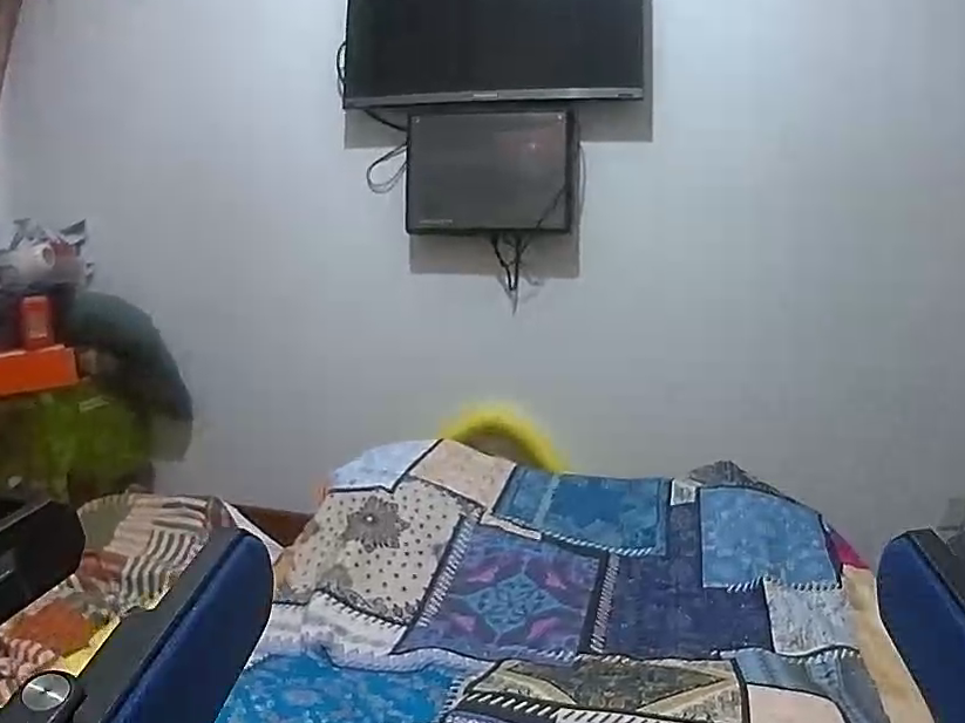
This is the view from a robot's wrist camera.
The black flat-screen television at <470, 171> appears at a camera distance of 163.8 centimetres.
